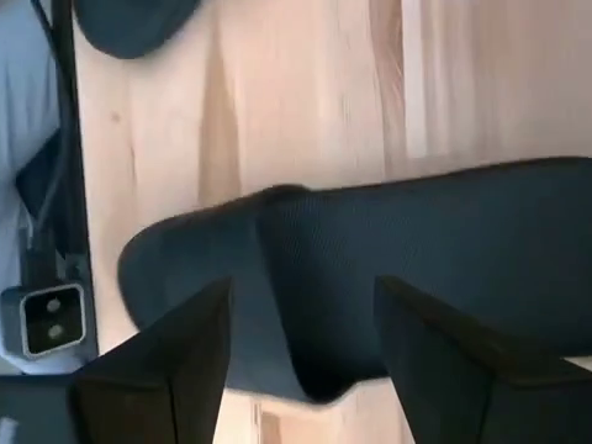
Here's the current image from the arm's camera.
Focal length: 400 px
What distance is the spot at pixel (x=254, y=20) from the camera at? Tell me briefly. 205 millimeters.
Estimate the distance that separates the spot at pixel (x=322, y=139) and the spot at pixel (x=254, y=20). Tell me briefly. ~73 millimeters
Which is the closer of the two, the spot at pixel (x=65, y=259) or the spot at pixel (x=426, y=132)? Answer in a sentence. That would be the spot at pixel (x=426, y=132).
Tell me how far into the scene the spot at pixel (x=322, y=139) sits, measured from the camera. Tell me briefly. Roughly 199 millimeters from the viewpoint.
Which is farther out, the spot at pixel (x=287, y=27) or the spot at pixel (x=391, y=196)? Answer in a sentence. The spot at pixel (x=287, y=27), it's more distant.
